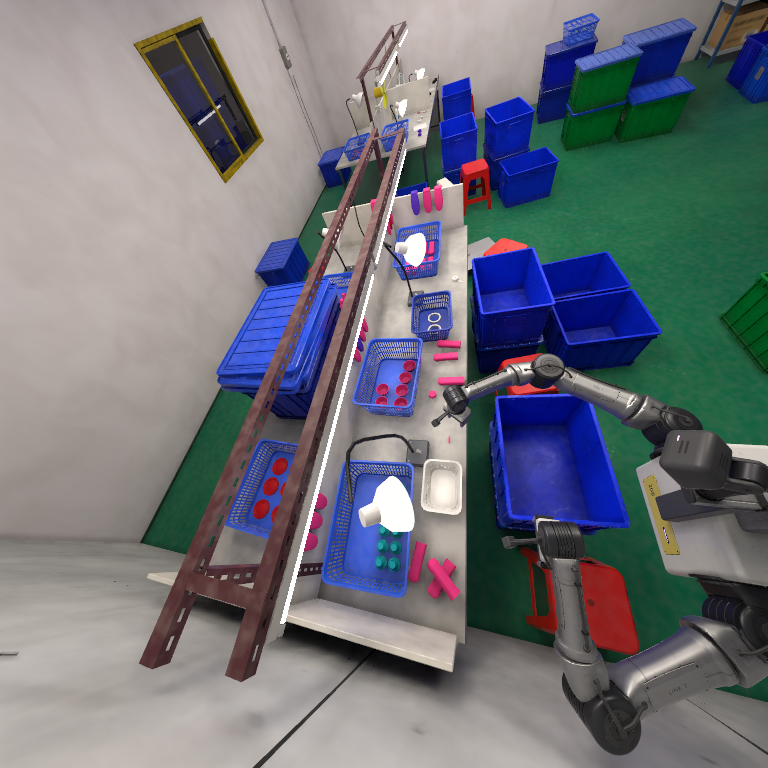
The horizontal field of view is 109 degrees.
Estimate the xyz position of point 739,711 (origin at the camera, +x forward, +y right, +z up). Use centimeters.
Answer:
(96.7, 126.6, -116.6)

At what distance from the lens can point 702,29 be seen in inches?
147.87

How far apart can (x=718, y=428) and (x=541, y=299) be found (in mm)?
1283

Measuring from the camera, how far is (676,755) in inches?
25.24

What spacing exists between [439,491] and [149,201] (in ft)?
10.42

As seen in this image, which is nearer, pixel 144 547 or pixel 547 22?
pixel 144 547

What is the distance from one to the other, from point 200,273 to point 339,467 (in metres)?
2.63

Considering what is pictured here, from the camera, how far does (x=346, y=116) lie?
5114 mm

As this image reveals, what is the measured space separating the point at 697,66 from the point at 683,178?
2965mm

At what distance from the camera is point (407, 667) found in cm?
84.8

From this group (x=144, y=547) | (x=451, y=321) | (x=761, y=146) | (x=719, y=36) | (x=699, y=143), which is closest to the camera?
(x=451, y=321)

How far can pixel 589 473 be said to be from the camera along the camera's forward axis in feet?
4.12

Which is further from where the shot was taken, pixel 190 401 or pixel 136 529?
pixel 190 401

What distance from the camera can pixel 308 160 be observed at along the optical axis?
178.80 inches

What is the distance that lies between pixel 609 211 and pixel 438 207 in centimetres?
214.8

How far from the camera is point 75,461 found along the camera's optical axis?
72.86 inches

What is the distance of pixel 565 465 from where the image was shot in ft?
4.67

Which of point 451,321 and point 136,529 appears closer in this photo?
point 451,321

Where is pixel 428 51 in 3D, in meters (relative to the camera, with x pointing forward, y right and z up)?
(4.293, 0.703, 5.253)

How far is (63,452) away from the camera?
5.893 ft

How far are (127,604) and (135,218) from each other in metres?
2.68

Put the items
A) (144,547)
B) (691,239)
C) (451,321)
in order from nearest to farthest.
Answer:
(451,321) < (144,547) < (691,239)

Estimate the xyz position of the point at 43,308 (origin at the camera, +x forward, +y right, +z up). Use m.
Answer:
(1.713, -2.146, 0.476)
